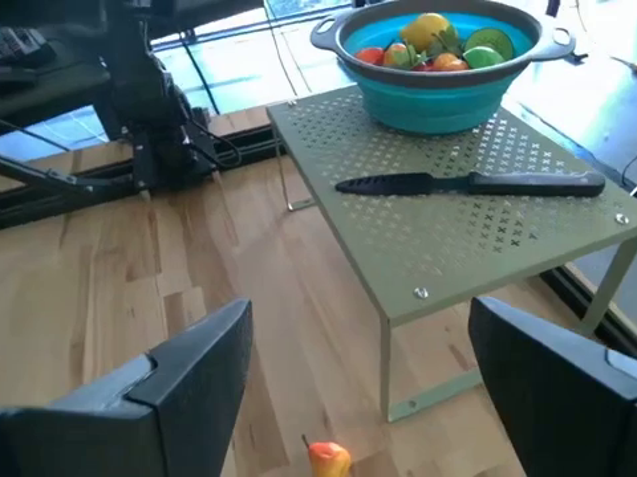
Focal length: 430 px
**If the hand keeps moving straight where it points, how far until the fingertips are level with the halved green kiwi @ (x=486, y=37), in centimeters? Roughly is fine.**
Approx. 37 centimeters.

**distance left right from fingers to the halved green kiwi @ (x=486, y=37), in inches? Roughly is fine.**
Best guess: 6 inches to the right.

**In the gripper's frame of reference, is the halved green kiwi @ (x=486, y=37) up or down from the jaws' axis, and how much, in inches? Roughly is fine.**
Move the gripper 4 inches up.

